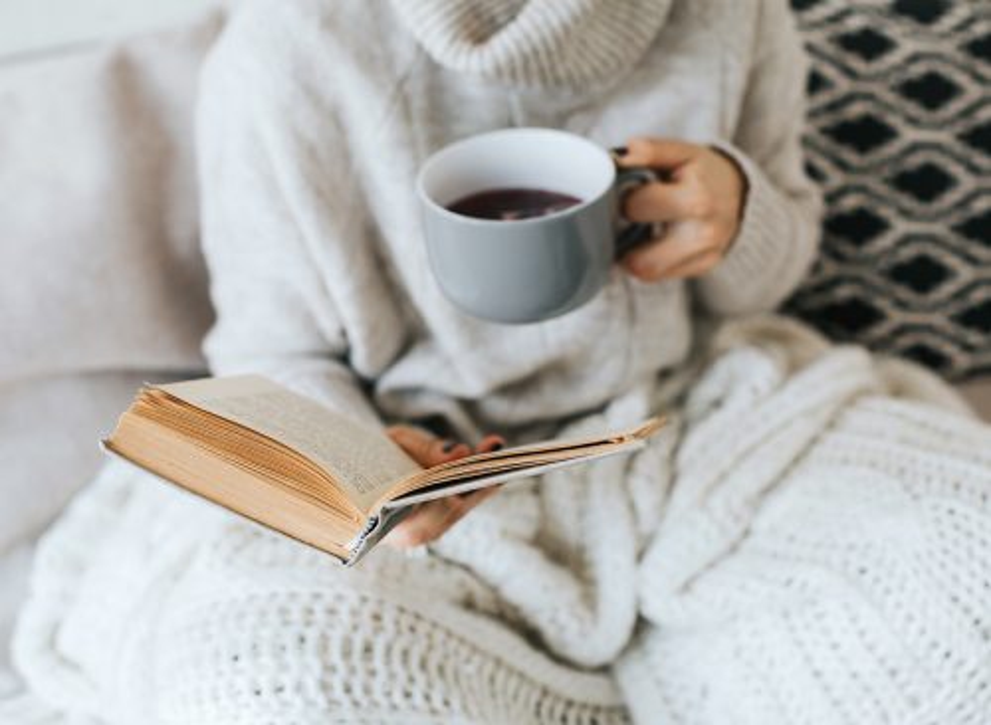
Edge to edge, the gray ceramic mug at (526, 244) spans ten centimetres.
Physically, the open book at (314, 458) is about twenty-five centimetres in length.
